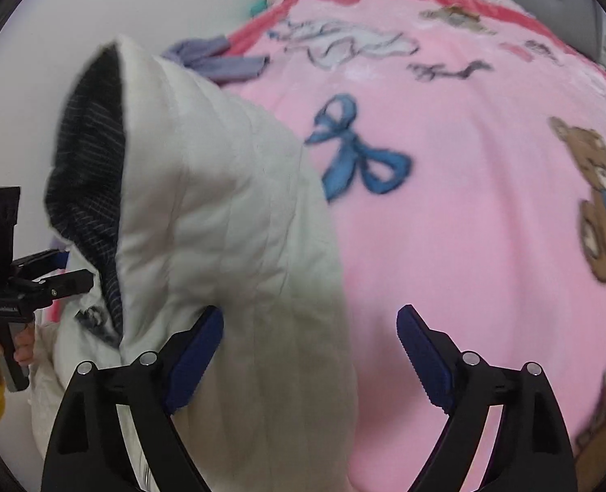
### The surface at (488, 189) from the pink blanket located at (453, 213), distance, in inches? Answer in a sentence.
It's about 1.8 inches.

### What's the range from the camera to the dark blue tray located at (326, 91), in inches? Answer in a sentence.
I can't see the dark blue tray here.

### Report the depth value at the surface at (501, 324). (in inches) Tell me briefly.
Approximately 5.0 inches.

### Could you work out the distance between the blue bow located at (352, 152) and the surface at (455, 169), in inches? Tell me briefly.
About 3.7 inches.

